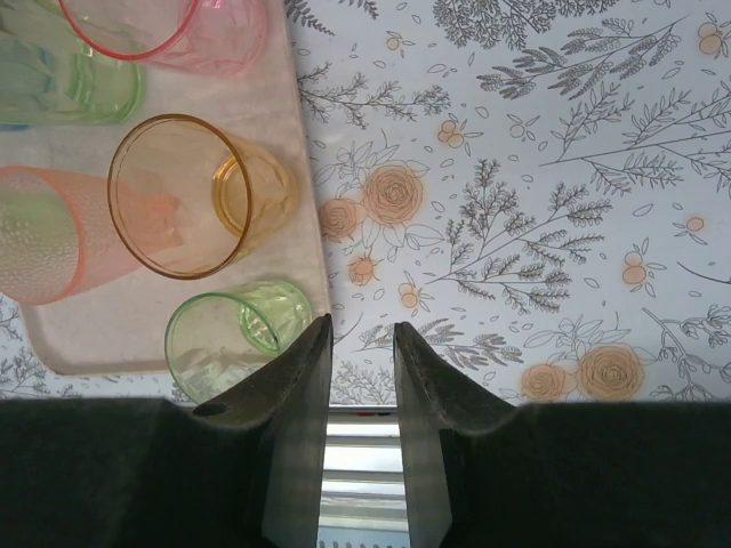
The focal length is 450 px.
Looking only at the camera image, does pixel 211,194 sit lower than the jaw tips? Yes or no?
No.
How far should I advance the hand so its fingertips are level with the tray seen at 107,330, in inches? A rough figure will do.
Something like 5 in.
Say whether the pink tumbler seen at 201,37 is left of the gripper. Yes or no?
yes
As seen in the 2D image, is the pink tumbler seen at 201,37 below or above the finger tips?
The pink tumbler seen at 201,37 appears above the finger tips in the 2D image.
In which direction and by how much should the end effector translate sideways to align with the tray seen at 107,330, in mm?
211 mm left.
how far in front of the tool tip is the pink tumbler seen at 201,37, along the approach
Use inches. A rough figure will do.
It's 6 in.
